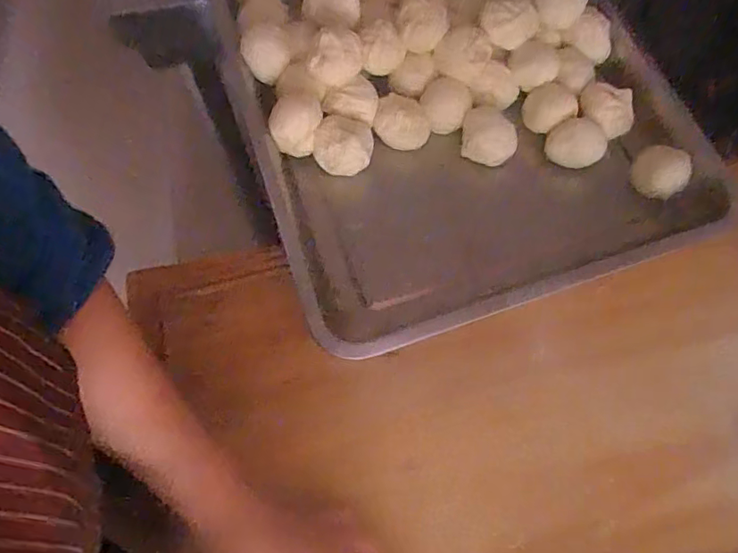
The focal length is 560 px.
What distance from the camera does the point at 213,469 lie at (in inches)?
14.53

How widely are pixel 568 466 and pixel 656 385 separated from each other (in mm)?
108

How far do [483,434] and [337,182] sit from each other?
0.865ft

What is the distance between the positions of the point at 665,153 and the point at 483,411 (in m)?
0.295

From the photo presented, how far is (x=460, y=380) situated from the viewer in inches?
18.48

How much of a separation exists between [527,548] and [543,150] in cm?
35.4

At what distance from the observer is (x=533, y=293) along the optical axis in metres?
0.444

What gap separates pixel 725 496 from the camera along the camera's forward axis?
415 mm

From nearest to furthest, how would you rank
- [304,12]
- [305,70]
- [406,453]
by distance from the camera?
[406,453] < [305,70] < [304,12]

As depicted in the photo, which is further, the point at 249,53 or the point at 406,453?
the point at 249,53

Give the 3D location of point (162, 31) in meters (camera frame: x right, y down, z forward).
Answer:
(-0.207, -0.247, 0.578)

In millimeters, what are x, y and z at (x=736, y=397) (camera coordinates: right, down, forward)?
(315, 104, 455)

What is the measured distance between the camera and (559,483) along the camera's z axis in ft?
1.409

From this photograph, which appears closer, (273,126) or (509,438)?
(509,438)

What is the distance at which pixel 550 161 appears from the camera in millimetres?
536

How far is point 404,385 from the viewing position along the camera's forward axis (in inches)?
18.48

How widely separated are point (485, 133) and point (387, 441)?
0.981ft

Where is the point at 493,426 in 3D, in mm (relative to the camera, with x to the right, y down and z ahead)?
(104, 125, 454)

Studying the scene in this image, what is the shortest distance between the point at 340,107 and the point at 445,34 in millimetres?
116

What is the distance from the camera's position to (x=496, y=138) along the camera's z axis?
0.529m

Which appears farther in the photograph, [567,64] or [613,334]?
[567,64]

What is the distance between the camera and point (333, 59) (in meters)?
0.496

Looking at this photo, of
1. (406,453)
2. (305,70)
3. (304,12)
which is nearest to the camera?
(406,453)
